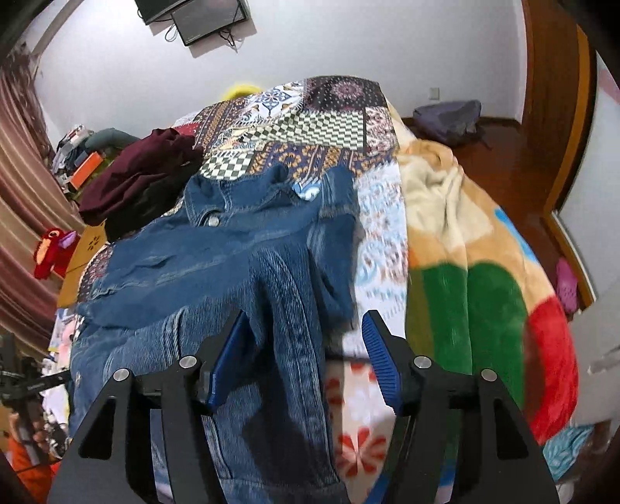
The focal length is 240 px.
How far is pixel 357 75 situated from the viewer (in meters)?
1.119

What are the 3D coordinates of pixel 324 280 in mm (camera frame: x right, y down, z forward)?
(14, 16, 156)

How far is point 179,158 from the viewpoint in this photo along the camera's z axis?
0.413 metres

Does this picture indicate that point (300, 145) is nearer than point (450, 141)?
Yes

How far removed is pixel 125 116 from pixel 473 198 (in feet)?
6.541

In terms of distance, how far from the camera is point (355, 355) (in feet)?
0.438

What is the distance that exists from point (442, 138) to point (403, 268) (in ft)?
4.411

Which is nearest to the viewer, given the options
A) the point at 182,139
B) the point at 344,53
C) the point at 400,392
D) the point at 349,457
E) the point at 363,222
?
the point at 400,392

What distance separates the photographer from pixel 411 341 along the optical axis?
0.442 feet

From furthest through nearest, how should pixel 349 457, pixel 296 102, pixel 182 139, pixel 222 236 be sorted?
pixel 296 102 > pixel 182 139 > pixel 222 236 > pixel 349 457

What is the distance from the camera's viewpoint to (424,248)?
17.5cm

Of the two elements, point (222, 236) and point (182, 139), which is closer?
point (222, 236)

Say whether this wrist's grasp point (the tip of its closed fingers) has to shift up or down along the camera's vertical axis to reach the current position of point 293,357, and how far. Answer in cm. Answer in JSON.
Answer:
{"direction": "down", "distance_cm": 1.9}

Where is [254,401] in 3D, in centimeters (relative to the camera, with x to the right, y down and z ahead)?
(-2.6, 7.9, 11.2)

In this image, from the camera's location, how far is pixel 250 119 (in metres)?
0.584

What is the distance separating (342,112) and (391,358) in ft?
2.079

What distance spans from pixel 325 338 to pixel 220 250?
0.208 m

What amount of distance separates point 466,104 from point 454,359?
1.551 meters

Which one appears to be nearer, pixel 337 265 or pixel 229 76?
pixel 337 265

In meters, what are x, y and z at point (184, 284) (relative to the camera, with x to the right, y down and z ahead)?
(-0.132, 0.031, 0.244)

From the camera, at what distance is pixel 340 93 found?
1.902 ft

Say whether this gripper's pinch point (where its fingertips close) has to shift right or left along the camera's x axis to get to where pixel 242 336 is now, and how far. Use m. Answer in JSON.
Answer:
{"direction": "left", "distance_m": 0.028}

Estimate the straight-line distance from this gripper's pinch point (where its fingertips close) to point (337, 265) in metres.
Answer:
0.052

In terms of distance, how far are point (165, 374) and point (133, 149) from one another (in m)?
0.510

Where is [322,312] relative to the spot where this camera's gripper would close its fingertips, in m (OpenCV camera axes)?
(0.011, -0.002, 0.017)

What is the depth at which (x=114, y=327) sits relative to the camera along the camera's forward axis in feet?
0.805

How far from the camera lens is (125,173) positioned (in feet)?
1.189
